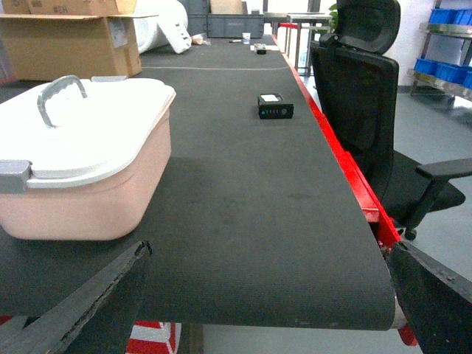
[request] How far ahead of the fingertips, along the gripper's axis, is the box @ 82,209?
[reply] 21.7cm.
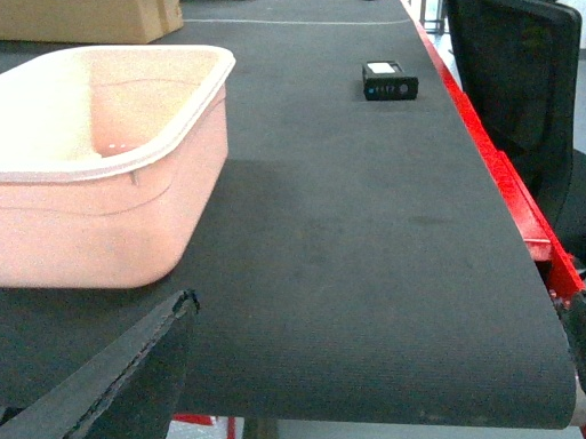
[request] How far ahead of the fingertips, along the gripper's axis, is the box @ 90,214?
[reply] 21.3cm.
